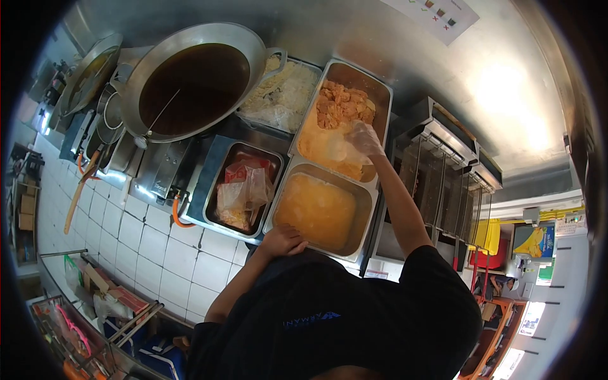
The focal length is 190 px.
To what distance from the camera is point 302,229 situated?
66.7 cm

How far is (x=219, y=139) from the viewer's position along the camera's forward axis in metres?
0.686

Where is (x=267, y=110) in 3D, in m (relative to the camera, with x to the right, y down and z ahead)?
(-0.140, -0.318, 0.681)

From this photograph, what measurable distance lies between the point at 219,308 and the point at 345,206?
1.825ft

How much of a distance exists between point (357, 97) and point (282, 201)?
1.964 feet

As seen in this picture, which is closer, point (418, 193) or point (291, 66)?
point (291, 66)

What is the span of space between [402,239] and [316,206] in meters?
0.338

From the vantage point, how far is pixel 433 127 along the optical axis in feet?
2.461

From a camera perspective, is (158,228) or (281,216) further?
(158,228)

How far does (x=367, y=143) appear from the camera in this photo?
52.3cm

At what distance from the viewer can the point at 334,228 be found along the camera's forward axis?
698mm

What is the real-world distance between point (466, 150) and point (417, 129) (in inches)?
11.75

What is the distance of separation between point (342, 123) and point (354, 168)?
214 mm

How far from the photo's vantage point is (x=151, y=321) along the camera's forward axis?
0.968m

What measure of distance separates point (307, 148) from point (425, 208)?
62.9 cm

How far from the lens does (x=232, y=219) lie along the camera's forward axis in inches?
24.49

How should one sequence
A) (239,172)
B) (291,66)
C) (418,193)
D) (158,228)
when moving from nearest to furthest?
(239,172), (291,66), (418,193), (158,228)

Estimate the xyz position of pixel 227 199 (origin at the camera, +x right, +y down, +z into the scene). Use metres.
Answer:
(-0.231, 0.015, 0.556)

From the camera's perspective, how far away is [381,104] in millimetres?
820

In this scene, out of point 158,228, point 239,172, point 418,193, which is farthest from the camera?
point 158,228

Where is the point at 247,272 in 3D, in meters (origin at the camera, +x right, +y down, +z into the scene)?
(-0.147, 0.204, 0.464)

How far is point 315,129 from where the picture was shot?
2.456 feet
